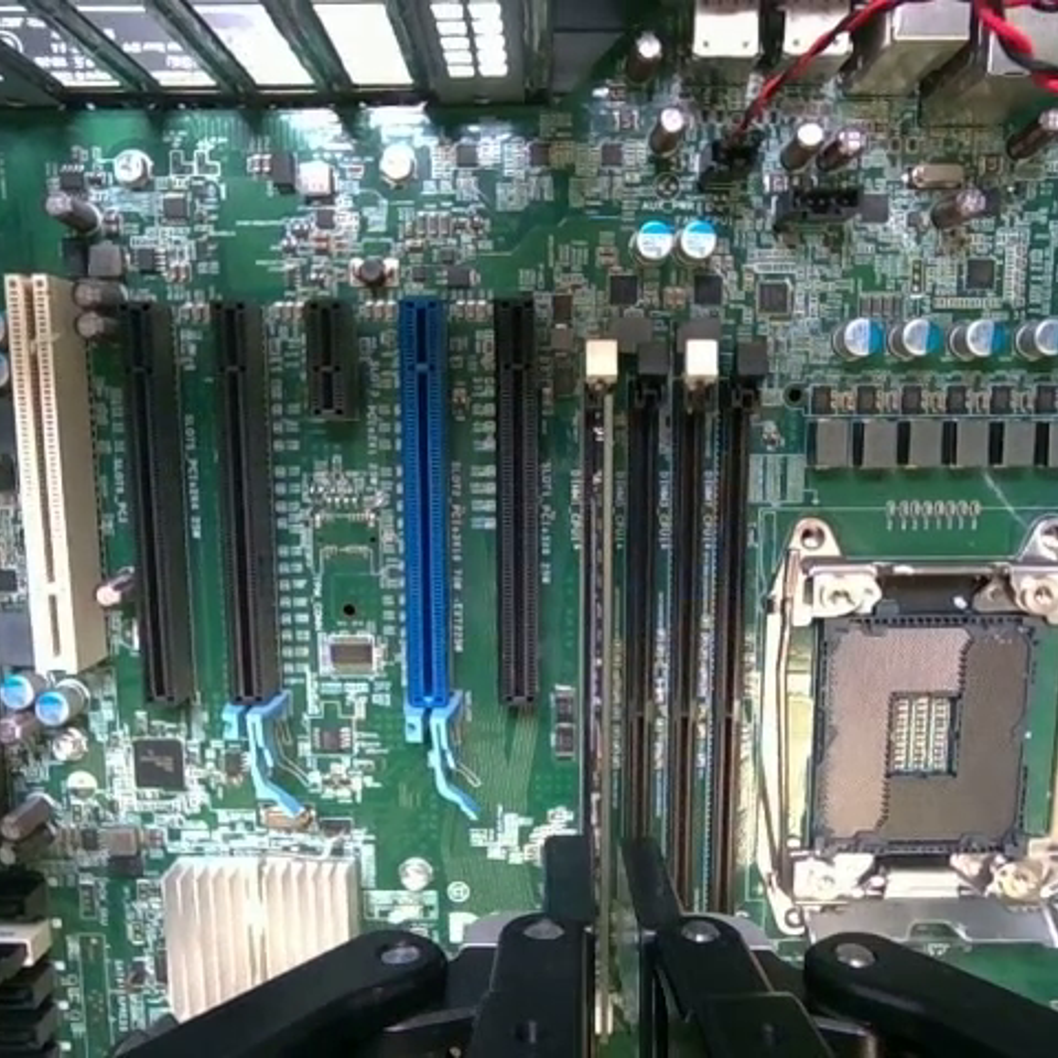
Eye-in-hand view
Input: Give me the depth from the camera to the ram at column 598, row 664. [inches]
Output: 8.0
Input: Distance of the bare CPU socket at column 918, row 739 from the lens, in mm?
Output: 206
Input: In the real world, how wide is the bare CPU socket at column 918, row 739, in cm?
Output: 5.0
